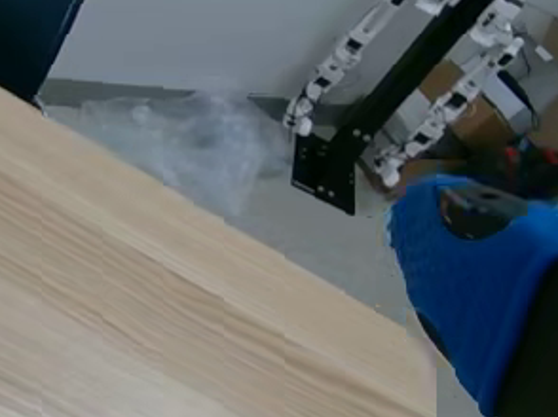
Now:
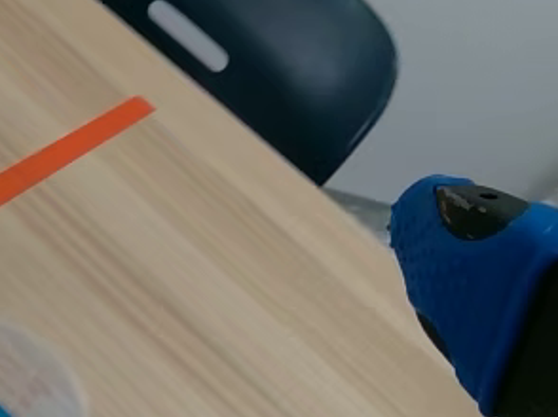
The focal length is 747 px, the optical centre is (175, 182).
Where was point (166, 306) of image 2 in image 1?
out of view
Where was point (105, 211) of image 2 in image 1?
out of view
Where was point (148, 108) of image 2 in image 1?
out of view
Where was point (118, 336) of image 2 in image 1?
out of view
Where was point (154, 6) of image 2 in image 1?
out of view
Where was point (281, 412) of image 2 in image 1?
out of view
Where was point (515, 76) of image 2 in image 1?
out of view
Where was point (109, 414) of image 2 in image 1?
out of view
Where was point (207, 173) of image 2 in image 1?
out of view
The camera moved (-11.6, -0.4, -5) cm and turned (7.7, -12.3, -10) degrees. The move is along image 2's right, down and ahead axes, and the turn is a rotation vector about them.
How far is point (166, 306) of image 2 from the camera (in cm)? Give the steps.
Match in image 1: out of view, so can't triangulate
Depth: about 47.6 cm
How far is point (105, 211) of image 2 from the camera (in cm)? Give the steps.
Match in image 1: out of view, so can't triangulate
Depth: about 50.5 cm
